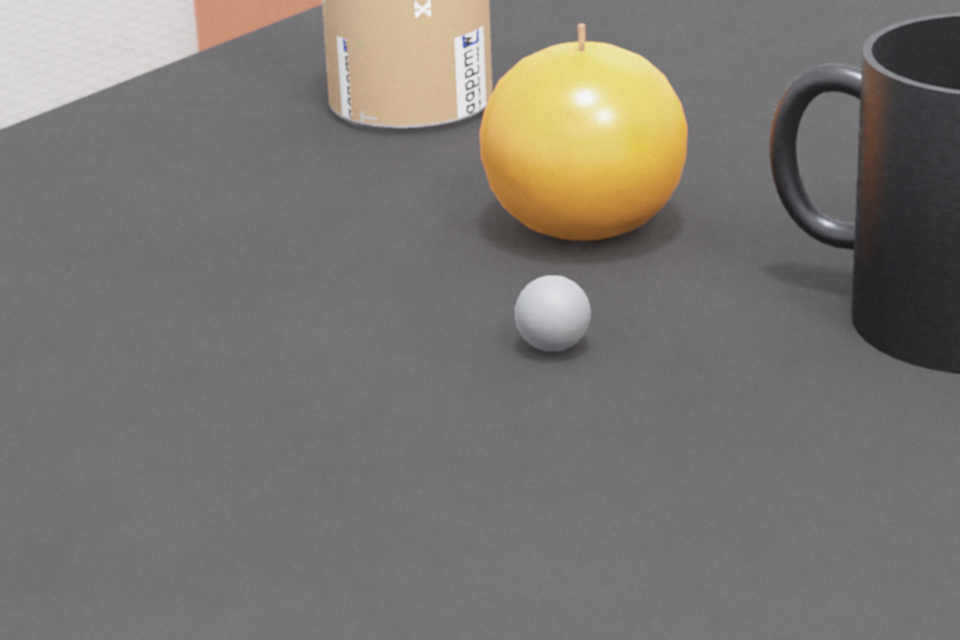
is the camera less than 50 inches away from the mug at (893, 186) Answer: Yes.
From the viewpoint of this shot, is pixel (189, 473) under 64 inches away? Answer: Yes.
is the camera less than 16 inches away from the ball at (552, 313) Answer: No.
Find the distance between pixel (346, 429) and the camera. Answer: Around 28.8 inches.
Determine the distance from pixel (543, 336) to the ball at (552, 313). Answer: Around 0.4 inches.
